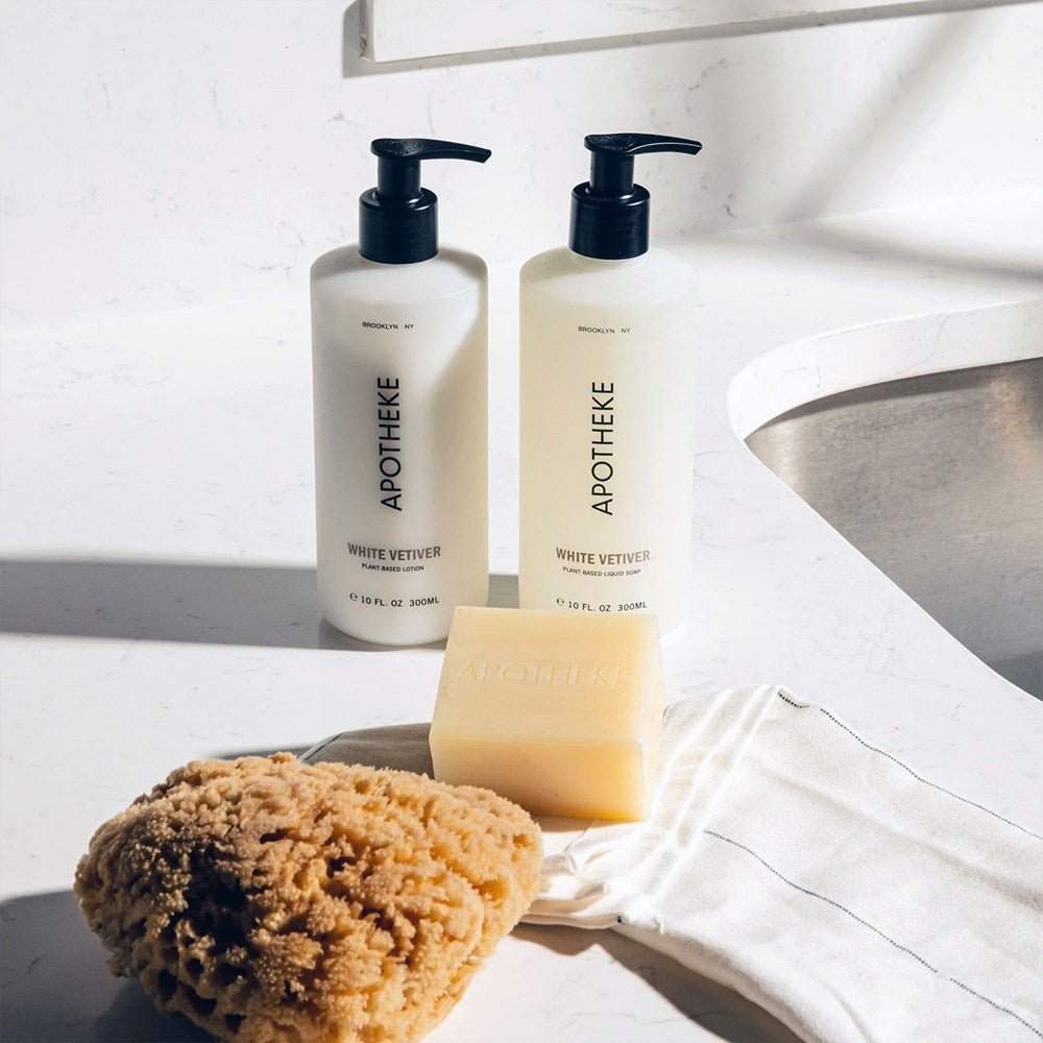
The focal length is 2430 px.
Depth of the white lotion bottle at [403, 414] from the viewer? Reply in plain English.
Maybe 834 mm.
Along the viewing direction, how far away is the embossed apotheke logo on soap? Reply in plain English.
Its depth is about 766 mm.
With the cream colored soap bar at [552, 710] as zero, what's the depth of pixel [90, 149]? Reply in plain English.
339 mm behind.
